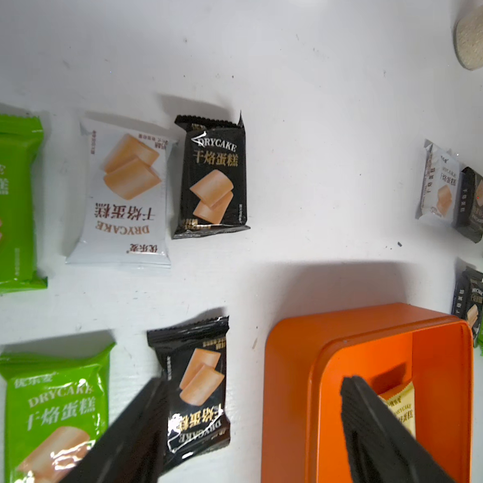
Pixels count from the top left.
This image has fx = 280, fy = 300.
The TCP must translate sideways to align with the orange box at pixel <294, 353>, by 0.025 m to the right.
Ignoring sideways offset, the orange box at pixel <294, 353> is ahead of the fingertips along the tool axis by 0.068 m.
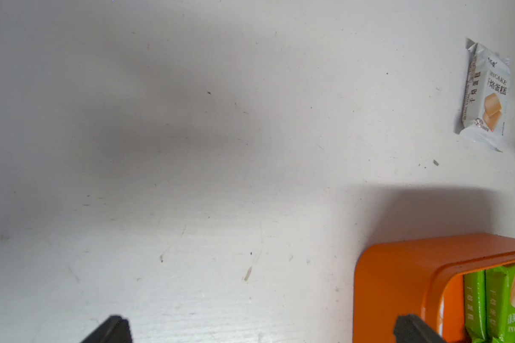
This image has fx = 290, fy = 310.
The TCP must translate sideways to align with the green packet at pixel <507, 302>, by 0.199 m to the right.
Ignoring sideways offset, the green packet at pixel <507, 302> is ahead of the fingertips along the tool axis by 0.098 m.
